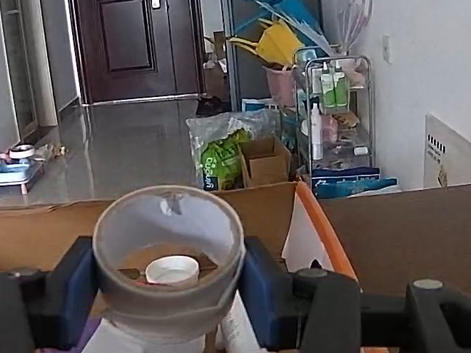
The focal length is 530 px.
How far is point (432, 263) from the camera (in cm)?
37.8
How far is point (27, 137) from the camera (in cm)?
382.6
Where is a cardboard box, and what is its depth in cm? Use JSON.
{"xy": [264, 157], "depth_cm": 218.0}
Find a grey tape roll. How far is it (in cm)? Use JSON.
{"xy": [180, 215], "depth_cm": 15.1}
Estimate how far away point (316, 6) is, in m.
2.862
